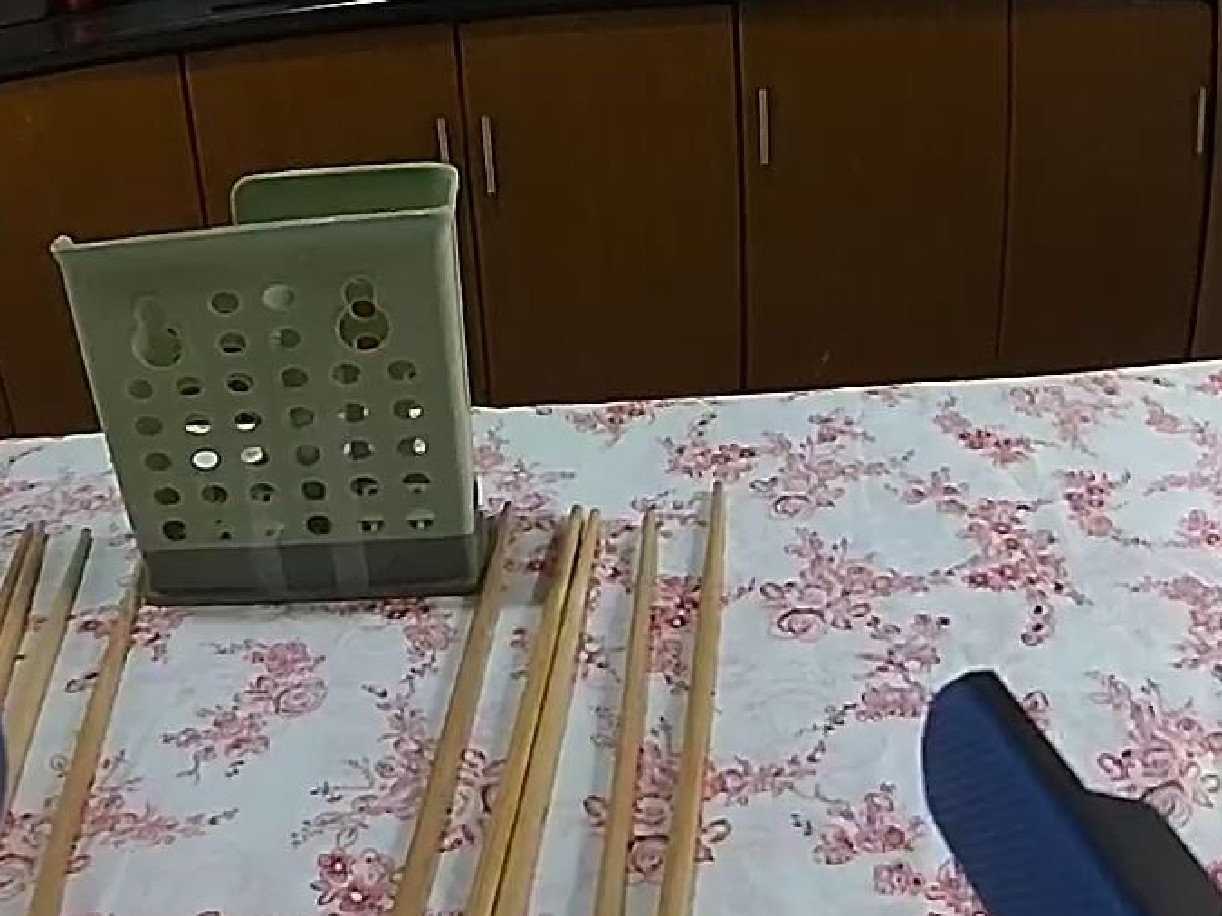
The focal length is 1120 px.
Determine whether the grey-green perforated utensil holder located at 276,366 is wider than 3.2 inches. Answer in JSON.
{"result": true}

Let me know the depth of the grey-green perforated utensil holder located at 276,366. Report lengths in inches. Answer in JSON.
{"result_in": 14.3}

